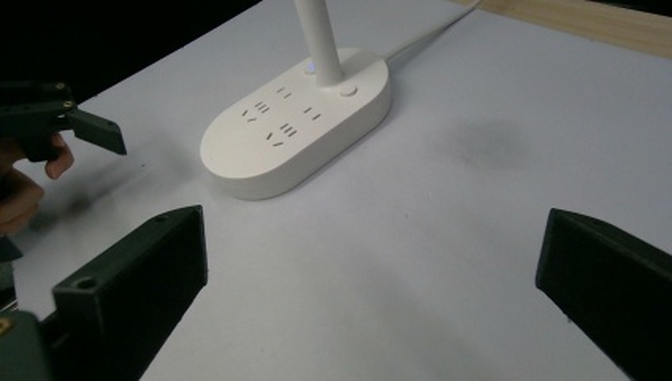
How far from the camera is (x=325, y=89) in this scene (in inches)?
11.69

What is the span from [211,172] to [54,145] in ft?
0.414

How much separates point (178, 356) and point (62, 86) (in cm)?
21.8

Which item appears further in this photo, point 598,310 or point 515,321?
point 515,321

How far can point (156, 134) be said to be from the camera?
367mm

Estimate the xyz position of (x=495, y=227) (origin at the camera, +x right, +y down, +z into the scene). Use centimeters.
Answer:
(10.4, 2.4, 22.3)

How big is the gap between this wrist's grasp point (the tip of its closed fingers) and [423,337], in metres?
0.119

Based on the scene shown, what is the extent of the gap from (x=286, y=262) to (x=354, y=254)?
48mm

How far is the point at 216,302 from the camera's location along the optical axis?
0.772 feet

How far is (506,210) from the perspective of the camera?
229mm

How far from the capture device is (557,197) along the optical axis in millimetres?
226

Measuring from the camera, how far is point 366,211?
252 millimetres

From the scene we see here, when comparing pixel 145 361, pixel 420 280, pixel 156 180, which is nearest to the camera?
pixel 145 361

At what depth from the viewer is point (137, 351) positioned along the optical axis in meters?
0.067

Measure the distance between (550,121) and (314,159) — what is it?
0.185 metres

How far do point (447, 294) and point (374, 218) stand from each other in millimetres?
71

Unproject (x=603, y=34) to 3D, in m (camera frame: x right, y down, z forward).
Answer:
(0.243, -0.142, 0.311)

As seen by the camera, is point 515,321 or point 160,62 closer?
point 515,321

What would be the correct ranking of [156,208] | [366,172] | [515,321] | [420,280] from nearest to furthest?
[515,321] → [420,280] → [366,172] → [156,208]

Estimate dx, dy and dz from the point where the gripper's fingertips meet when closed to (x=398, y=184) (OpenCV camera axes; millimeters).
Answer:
(39, -11, 148)

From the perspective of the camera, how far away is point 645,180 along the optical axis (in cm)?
22.0

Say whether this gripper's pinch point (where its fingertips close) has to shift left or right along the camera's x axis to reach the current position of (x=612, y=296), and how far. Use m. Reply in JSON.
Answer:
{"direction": "right", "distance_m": 0.049}

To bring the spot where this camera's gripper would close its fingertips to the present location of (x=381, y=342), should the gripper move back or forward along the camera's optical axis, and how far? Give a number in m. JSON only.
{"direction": "forward", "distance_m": 0.085}

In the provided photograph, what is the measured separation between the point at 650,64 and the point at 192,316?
39.9 cm

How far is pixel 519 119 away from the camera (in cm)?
27.2

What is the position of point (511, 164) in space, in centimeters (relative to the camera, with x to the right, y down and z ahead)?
(12.7, -1.9, 24.9)

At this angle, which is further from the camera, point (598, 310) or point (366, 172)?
point (366, 172)
